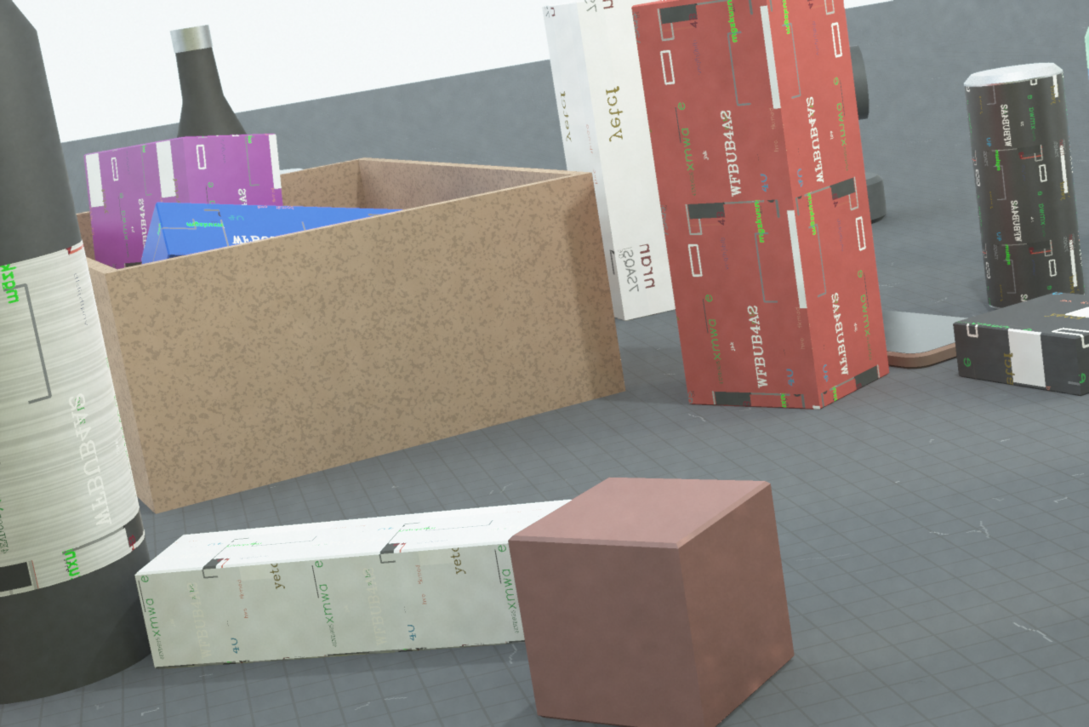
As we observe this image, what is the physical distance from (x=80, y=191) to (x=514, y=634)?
2.65 m

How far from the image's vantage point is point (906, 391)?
0.88 meters

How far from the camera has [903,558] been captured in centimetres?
64.6

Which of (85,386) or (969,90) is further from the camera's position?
(969,90)

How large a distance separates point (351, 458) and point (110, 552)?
0.27m

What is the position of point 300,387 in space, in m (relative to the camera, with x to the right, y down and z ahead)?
(-0.122, 0.012, 0.899)

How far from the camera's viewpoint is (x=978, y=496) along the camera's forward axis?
701 mm

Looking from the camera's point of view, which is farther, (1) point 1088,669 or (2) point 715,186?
(2) point 715,186

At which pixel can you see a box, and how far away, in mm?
(1029,344), 839 mm

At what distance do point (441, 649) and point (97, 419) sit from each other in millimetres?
152

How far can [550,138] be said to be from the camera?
265.5cm

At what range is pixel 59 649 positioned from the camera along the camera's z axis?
646 millimetres

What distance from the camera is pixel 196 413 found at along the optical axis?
879 mm

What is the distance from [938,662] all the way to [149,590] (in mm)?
282

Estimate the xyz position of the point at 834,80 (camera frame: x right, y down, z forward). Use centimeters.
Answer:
(14.1, -13.8, 87.3)

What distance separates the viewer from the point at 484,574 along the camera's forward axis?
619mm

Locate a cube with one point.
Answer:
[652, 602]

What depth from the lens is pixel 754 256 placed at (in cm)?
87.0

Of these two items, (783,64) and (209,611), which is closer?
(209,611)
